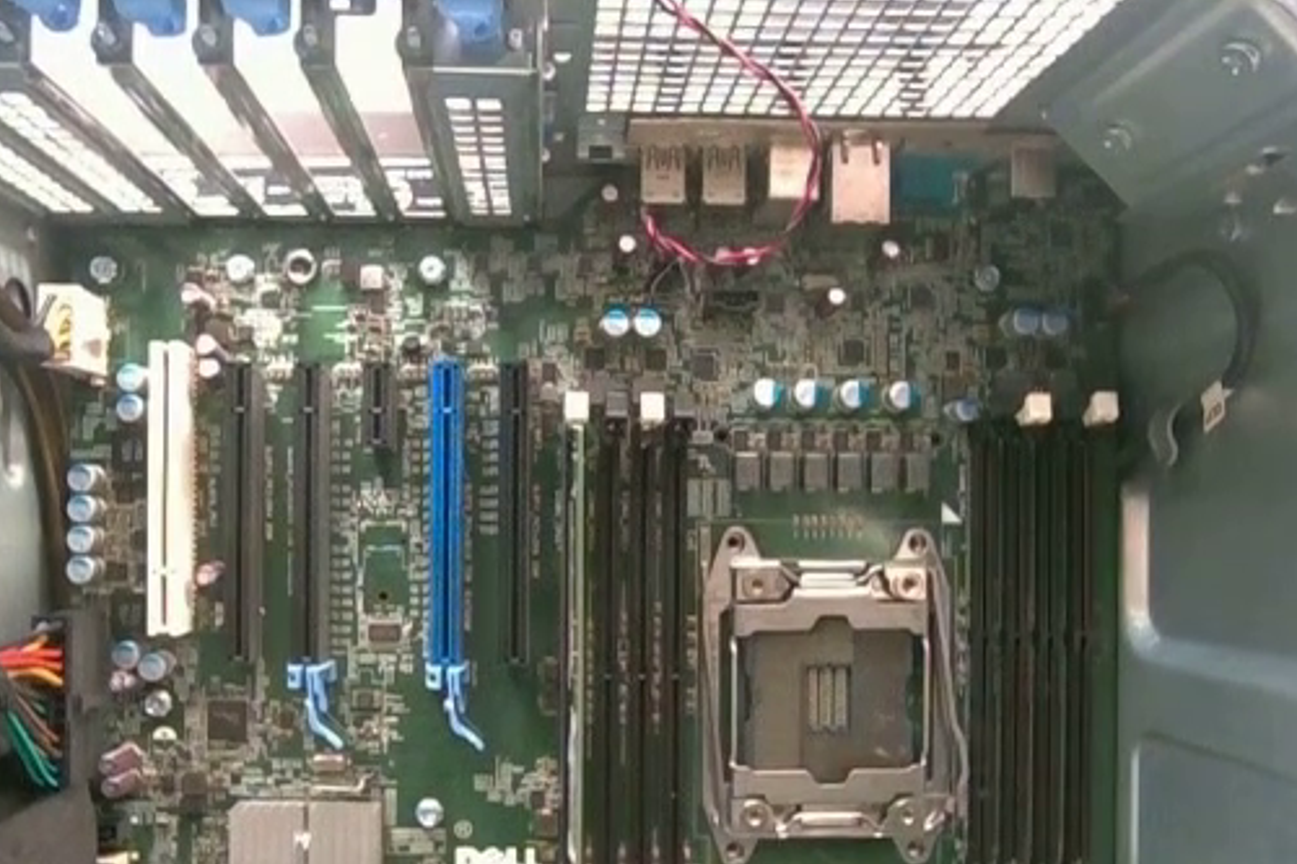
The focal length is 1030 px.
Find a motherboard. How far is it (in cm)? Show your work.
Pixel: (595, 605)
Edges: (113, 625), (1115, 622)
Span in the image = sqrt((1115 - 113)^2 + (625 - 622)^2) = 1002 px
Actual span: about 30.7 cm
Distance = focal length * actual span / span in the image = 1030 * 30.7 / 1002 = 31.6 cm
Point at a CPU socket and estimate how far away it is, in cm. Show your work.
Pixel: (831, 730)
Edges: (833, 561), (833, 839)
Span in the image = 839 - 561 = 278 px
Actual span: about 8.4 cm
Distance = focal length * actual span / span in the image = 1030 * 8.4 / 278 = 31.1 cm
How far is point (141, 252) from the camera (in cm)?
31.0
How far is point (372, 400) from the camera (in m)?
0.303
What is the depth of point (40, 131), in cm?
23.7
